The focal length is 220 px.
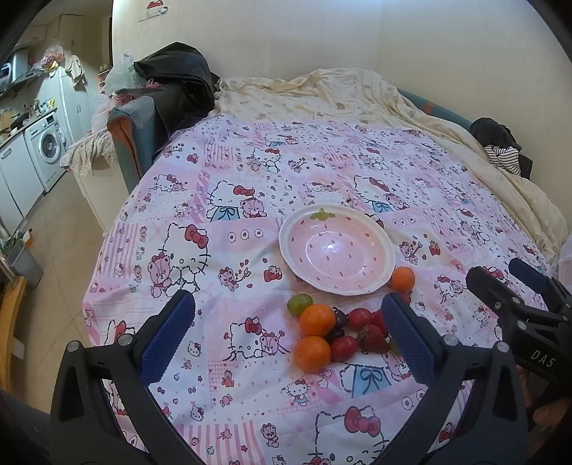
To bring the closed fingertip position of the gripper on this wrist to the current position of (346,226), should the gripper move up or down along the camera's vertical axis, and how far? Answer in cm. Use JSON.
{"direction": "up", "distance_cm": 4.0}

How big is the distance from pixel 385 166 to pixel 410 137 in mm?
450

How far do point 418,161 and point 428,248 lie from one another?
0.432 meters

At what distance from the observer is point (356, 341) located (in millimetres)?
227

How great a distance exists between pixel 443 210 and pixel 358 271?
30.7 centimetres

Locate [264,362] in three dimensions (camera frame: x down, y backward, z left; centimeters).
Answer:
(15.1, -21.8, 2.6)

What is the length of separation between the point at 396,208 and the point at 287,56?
1423mm

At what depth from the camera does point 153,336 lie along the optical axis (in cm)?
6.8

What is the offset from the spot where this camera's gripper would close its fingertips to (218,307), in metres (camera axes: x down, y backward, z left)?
(0.062, -0.125, 0.086)

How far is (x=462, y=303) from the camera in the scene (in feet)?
0.866

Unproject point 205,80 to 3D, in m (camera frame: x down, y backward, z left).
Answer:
(-0.784, -0.906, 0.433)

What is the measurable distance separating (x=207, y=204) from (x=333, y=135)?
0.530 m

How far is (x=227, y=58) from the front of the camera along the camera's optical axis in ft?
3.724

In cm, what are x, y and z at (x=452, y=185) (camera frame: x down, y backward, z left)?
(-14.2, -56.0, -53.6)

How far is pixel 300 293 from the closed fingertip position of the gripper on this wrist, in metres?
0.156

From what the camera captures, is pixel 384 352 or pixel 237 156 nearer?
pixel 384 352

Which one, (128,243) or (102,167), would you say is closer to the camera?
(128,243)

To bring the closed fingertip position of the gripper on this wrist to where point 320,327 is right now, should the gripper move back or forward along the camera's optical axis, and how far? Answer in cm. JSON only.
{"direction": "forward", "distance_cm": 10.6}

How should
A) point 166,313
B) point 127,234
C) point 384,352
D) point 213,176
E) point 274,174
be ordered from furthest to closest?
point 274,174, point 213,176, point 127,234, point 384,352, point 166,313

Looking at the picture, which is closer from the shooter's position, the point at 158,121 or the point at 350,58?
the point at 158,121

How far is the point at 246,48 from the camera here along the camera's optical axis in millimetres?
1110

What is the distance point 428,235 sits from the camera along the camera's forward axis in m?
0.381

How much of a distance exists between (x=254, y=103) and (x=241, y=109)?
0.512 feet

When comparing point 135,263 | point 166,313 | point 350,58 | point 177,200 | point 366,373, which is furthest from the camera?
point 350,58

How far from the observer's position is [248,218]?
1.226ft

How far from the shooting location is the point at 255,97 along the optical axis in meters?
1.104

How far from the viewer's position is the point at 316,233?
0.396 m
